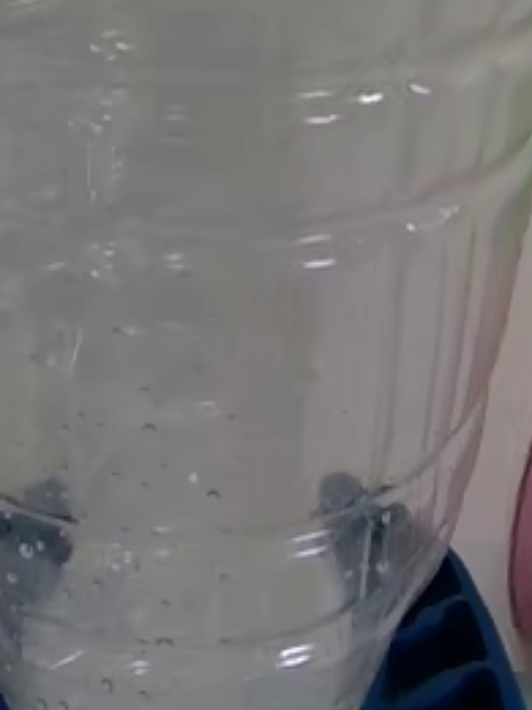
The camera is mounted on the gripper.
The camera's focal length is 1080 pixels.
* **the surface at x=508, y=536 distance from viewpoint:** 37.3 cm
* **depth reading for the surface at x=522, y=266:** 32.5 cm
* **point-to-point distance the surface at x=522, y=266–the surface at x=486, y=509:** 8.0 cm
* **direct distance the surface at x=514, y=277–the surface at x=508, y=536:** 10.1 cm
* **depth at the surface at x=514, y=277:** 31.5 cm
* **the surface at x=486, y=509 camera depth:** 35.3 cm
